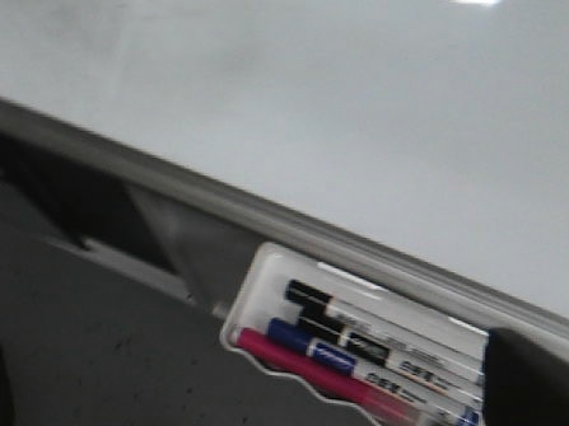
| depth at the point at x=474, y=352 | 41.2 cm |
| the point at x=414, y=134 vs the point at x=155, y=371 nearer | the point at x=414, y=134 |
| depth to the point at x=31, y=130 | 33.2 cm |
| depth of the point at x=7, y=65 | 32.3 cm |
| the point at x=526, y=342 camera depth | 10.6 cm |
